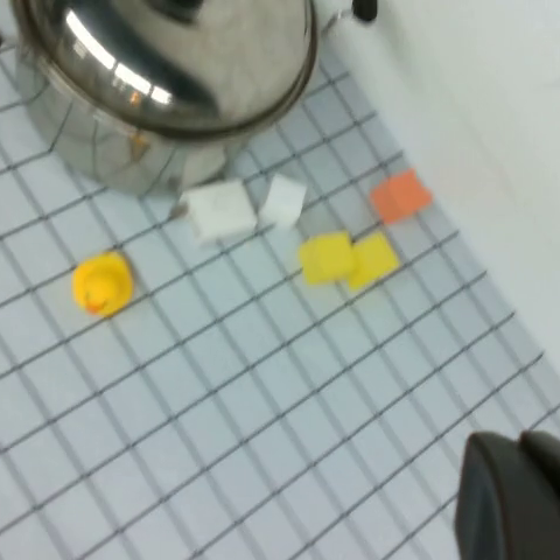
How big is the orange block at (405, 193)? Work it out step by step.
True span ≈ 4.8 cm
Opposite edges: (378, 212), (421, 183)
Span in the image = √((421 - 378)² + (212 - 183)²) = 52 px
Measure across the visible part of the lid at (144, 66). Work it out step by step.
True span ≈ 19.2 cm
Opposite edges: (53, 66), (308, 66)
Span in the image = 308 - 53 = 255 px
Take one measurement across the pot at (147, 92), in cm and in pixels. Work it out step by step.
True span ≈ 21.5 cm
Opposite edges: (22, 97), (299, 97)
Span in the image = 299 - 22 = 277 px
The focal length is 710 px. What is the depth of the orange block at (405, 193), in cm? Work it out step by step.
Distance = focal length · true span / span in the image = 710 · 4.8 / 52 = 65.5 cm
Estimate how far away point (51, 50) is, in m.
0.477
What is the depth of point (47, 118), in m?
0.545
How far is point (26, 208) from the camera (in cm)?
58.0
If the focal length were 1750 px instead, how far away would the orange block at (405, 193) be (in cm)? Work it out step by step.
Distance = focal length · true span / span in the image = 1750 · 4.8 / 52 = 161.5 cm
